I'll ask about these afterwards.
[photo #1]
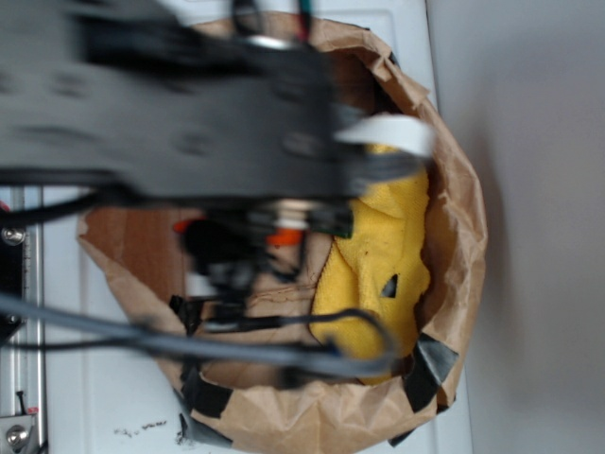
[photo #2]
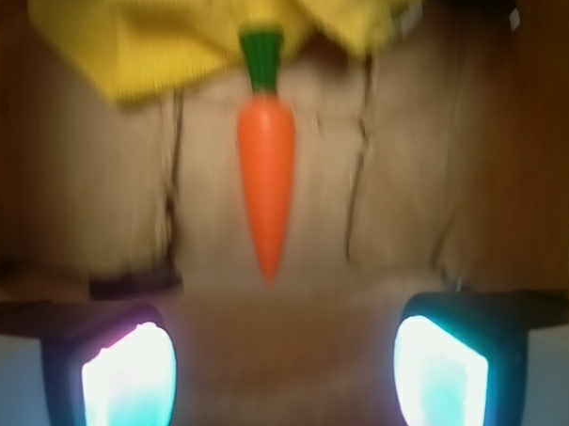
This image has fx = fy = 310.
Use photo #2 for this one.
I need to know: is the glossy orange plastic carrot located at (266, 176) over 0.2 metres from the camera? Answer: No
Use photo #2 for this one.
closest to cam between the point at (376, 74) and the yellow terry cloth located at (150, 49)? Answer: It's the yellow terry cloth located at (150, 49).
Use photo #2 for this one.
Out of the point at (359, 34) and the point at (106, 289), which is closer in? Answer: It's the point at (359, 34).
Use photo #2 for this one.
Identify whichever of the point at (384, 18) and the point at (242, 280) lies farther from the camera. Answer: My answer is the point at (242, 280).
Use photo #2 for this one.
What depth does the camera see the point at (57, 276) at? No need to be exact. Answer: Estimated at 0.16 metres.
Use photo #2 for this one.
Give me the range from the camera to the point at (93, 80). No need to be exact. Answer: 0.15 metres or so.
